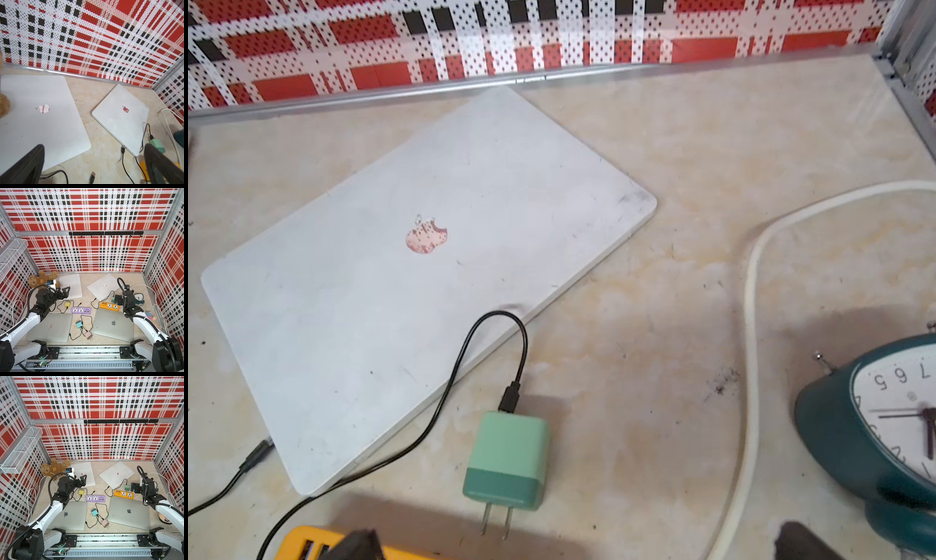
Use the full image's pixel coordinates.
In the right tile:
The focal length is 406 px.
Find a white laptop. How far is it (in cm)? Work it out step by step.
Pixel: (362, 301)
Endpoints: (249, 391), (574, 136)
Apparent span = √((574 - 249)² + (391 - 136)²) = 413 px
Actual span ≈ 30.7 cm
Depth = focal length × actual span / apparent span = 406 × 30.7 / 413 = 30.2 cm
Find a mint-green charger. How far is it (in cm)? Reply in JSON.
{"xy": [507, 463], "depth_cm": 22.7}
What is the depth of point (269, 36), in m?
0.419
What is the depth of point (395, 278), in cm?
30.3
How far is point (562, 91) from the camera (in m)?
0.408
